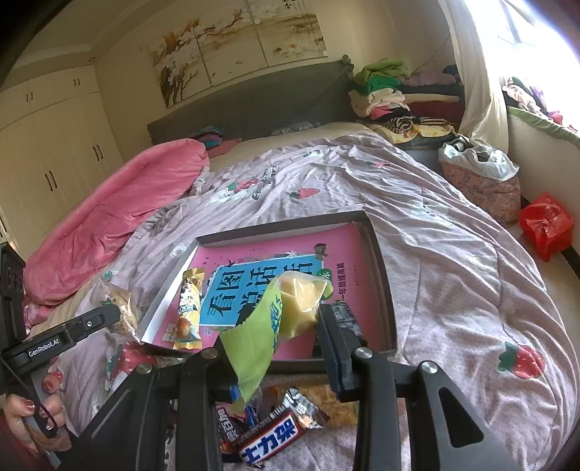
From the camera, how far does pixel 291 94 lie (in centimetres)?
162.1

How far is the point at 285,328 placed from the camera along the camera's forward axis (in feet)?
0.356

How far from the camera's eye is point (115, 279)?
0.378m

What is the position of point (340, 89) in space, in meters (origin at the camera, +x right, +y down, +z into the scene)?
(0.468, -1.448, 1.537)

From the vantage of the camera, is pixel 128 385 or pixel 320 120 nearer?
pixel 128 385

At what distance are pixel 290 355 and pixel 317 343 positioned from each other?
0.028 meters

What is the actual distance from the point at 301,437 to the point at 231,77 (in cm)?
251.5

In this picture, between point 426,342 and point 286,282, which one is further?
point 426,342

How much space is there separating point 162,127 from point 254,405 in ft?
8.674

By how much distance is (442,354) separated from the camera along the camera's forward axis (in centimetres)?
15.5

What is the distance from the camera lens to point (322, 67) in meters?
1.452

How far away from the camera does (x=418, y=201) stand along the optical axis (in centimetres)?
34.6

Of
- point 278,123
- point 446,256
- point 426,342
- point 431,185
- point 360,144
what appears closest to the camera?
point 426,342

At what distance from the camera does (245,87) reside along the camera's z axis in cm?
163.9

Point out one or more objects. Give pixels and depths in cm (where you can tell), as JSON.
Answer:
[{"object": "yellow wrapped snack", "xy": [188, 311], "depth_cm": 24.9}, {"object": "yellow cake", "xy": [290, 304], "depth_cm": 11.2}, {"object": "red bag", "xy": [547, 224]}, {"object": "pink duvet", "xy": [108, 224], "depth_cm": 56.8}]

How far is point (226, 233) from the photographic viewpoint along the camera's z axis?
0.383 meters

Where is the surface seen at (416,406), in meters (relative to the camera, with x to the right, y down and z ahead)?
(0.045, 0.054, 0.055)

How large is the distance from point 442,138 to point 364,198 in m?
1.321
